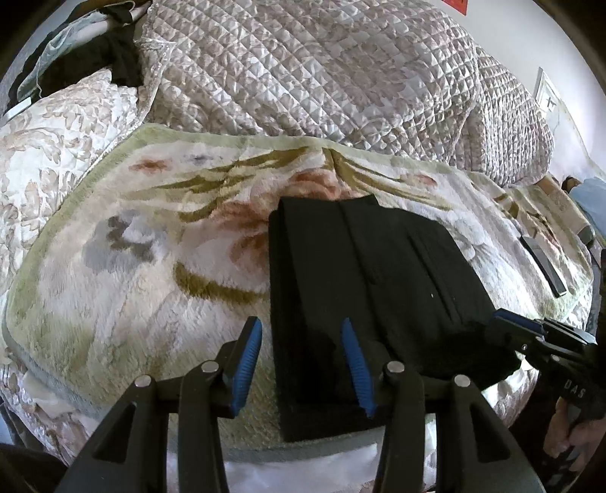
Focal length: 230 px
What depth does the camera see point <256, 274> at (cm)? 18.4 cm
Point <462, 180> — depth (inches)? 16.3 in
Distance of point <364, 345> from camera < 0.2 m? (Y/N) Y
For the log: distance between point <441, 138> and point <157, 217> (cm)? 65.7 cm
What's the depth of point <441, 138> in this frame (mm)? 477 mm
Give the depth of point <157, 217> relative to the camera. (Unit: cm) 20.6 cm
